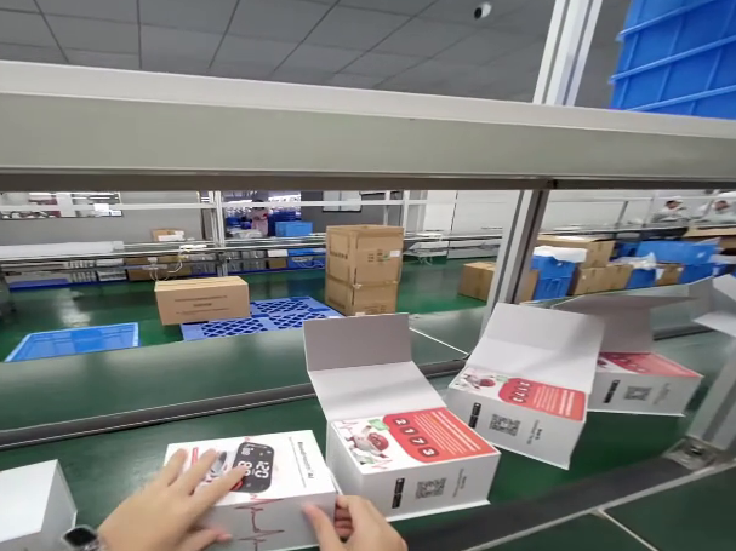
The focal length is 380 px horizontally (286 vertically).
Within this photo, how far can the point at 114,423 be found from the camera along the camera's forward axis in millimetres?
491

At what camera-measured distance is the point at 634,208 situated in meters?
6.969

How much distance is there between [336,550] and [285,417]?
13.15 inches

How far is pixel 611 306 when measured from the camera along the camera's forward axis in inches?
30.47

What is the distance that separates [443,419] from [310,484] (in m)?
0.208

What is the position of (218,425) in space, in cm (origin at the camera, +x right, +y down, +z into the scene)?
(-23.6, 31.9, 54.2)

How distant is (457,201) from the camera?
6.206 m

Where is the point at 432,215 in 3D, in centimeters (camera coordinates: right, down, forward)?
(85.3, -111.7, 588.4)

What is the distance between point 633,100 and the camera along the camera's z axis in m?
0.561

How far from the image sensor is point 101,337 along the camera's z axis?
1250 mm

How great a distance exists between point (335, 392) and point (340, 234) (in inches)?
103.01

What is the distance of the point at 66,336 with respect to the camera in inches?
48.02

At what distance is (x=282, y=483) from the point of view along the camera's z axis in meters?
0.323

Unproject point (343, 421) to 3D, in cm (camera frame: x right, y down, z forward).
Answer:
(-2.9, 23.6, 44.6)

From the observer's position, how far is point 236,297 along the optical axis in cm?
243.8
